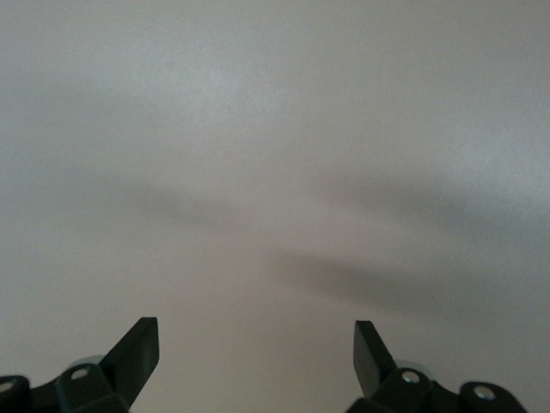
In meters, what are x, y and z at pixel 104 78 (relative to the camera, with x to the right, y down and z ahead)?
(-0.167, -0.127, 0.319)

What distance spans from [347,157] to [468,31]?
14.1 centimetres

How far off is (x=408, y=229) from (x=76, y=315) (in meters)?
0.374

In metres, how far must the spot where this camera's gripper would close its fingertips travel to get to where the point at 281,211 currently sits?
0.172

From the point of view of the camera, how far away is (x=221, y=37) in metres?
0.299

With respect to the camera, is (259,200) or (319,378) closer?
(259,200)

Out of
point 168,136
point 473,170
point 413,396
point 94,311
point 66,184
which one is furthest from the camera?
point 94,311

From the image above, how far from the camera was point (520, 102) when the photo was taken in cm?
27.9

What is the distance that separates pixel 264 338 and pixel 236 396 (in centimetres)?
8.2

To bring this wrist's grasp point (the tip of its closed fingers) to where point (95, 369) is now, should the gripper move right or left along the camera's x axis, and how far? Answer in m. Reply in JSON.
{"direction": "left", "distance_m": 0.052}

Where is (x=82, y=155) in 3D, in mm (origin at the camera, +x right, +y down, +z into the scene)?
(-199, -56, 338)

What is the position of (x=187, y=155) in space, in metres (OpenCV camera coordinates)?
(-0.088, -0.054, 0.325)

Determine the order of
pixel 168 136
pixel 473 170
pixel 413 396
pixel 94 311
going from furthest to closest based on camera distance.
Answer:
pixel 94 311, pixel 168 136, pixel 473 170, pixel 413 396

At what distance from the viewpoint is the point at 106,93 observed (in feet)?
1.056

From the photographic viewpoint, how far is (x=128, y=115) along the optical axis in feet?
1.062

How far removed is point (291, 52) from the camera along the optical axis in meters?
0.294

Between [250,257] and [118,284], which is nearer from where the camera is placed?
[250,257]

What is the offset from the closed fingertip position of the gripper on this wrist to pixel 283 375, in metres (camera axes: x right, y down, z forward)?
(0.016, 0.118, 0.197)

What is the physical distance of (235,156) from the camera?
31.9cm

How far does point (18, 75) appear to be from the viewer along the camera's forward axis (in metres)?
0.329

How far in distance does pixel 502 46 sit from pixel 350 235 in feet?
0.664

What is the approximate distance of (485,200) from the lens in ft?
0.979

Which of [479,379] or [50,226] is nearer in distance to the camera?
[479,379]

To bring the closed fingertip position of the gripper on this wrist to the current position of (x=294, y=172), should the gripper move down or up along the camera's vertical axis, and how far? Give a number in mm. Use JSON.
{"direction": "up", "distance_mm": 98}

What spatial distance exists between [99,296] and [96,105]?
20.5 cm

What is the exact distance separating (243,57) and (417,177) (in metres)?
0.191

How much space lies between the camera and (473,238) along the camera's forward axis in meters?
0.306
